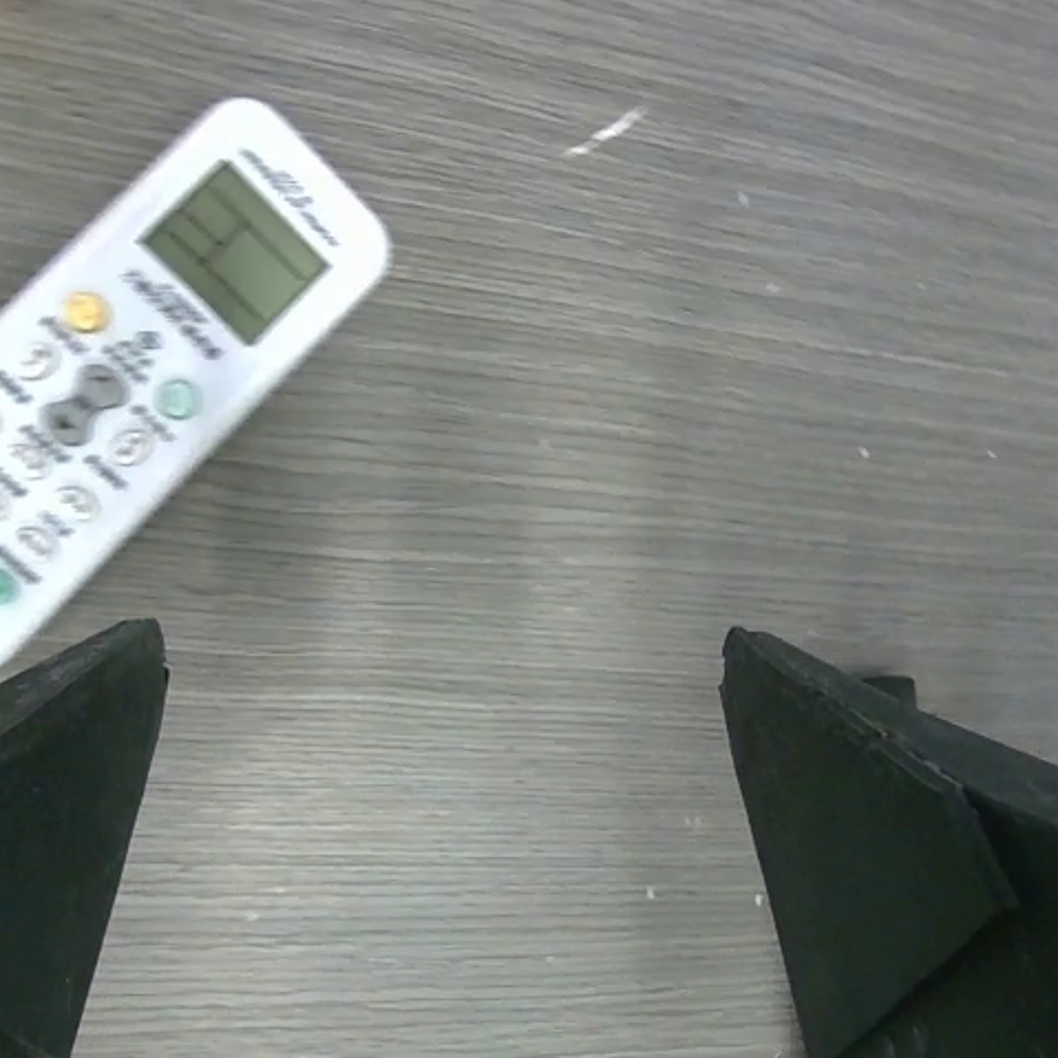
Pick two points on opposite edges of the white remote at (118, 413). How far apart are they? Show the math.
True span ≈ 4.9 cm
Opposite edges: (9, 301), (182, 478)
Apparent span = √((182 - 9)² + (478 - 301)²) = 248 px
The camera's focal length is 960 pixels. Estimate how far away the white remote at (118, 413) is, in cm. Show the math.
Depth = focal length × true span / apparent span = 960 × 4.9 / 248 = 19.0 cm
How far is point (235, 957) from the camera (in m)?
0.23
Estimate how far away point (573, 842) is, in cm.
25.6
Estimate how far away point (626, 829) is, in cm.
26.0
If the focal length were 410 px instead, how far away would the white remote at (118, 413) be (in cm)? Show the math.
Depth = focal length × true span / apparent span = 410 × 4.9 / 248 = 8.1 cm
